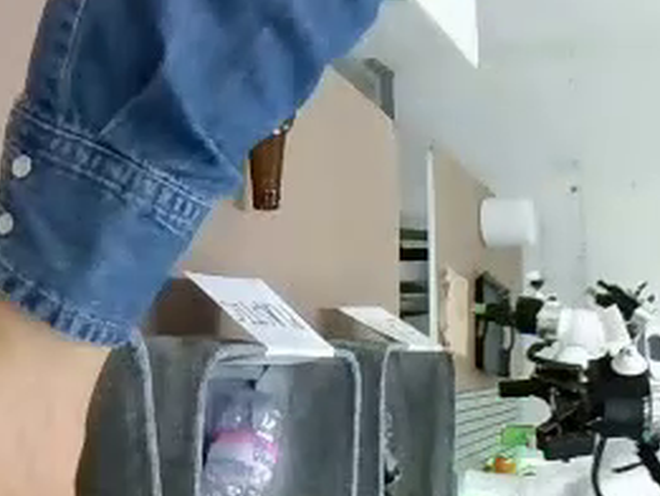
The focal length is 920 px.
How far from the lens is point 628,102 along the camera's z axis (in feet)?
12.876

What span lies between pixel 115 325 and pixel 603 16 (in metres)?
3.772

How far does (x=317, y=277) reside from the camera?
1007 millimetres

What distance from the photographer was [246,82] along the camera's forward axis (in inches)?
14.22

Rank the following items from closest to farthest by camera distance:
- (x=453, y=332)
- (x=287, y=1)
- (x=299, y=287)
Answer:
(x=287, y=1) → (x=299, y=287) → (x=453, y=332)

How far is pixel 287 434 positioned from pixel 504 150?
347.8cm

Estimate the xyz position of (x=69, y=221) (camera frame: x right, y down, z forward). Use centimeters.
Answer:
(-10.1, -1.2, 35.0)

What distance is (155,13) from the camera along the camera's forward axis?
0.331 meters

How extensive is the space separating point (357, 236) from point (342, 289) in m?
0.088

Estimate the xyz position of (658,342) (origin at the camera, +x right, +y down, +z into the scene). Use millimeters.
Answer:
(373, 100, 993)

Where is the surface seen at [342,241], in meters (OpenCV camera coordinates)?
(0.015, -0.008, 1.088)

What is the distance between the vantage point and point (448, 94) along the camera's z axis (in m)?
4.311

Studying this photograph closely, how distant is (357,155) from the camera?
3.788ft

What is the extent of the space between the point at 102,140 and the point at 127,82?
0.024m

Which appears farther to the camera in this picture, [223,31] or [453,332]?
[453,332]

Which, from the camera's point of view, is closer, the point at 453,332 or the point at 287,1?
the point at 287,1

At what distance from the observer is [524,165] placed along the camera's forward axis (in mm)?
4113

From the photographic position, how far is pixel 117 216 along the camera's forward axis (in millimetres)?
353

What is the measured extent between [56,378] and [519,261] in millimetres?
2715

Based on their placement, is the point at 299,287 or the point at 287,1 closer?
the point at 287,1

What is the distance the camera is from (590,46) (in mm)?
4032

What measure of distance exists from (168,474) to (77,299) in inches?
9.81

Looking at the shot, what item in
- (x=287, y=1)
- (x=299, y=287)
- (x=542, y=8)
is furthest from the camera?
(x=542, y=8)
